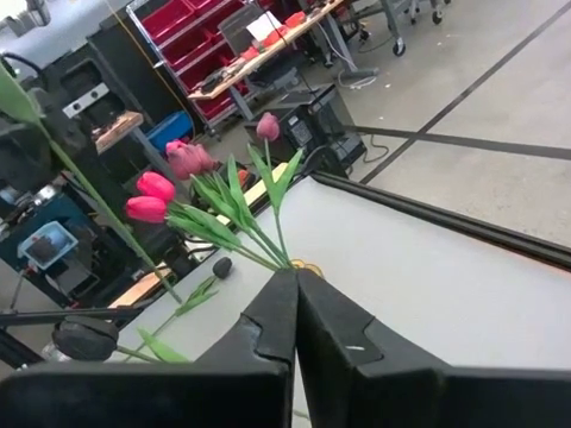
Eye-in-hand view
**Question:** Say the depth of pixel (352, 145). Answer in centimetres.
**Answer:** 266.8 centimetres

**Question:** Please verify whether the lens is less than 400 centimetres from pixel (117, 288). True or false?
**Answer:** true

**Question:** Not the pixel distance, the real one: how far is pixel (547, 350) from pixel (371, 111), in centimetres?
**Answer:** 293.6 centimetres

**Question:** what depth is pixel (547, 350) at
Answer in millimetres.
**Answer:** 402 millimetres

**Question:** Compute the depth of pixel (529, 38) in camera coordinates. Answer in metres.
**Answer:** 2.731 metres

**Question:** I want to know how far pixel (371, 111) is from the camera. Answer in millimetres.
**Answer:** 3141 millimetres

